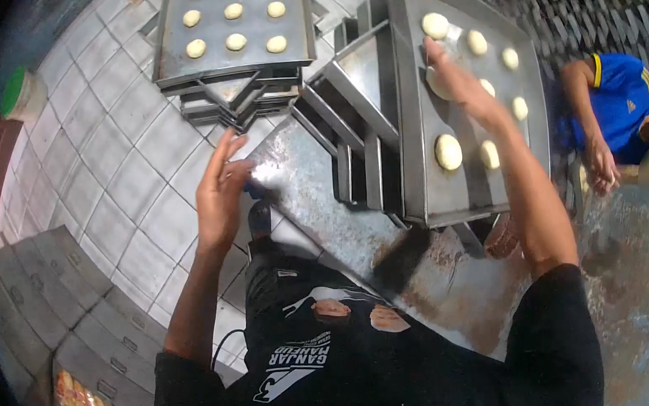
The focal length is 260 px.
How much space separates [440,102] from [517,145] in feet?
0.54

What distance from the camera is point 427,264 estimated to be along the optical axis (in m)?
0.78

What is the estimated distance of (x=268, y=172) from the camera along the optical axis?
59.8 centimetres

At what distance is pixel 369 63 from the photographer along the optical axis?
1.297 feet

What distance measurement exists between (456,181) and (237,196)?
349mm

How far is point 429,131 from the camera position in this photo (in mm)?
373

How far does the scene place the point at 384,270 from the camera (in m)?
0.73

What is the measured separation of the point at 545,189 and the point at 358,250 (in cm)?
51.2

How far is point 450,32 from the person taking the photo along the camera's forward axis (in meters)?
0.38

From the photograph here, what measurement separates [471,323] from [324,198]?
88.6cm

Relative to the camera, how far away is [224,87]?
0.66m

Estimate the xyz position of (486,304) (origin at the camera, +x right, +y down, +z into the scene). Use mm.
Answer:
(715, 462, 917)

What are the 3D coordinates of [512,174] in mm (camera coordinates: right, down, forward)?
(260, -41, 287)

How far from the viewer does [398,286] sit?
29.67 inches

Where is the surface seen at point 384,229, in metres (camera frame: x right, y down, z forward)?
(0.170, 0.076, 0.715)

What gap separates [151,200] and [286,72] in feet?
3.15

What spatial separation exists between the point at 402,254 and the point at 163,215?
1159mm

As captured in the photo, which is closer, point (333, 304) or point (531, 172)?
point (531, 172)

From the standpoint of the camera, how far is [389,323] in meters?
0.31
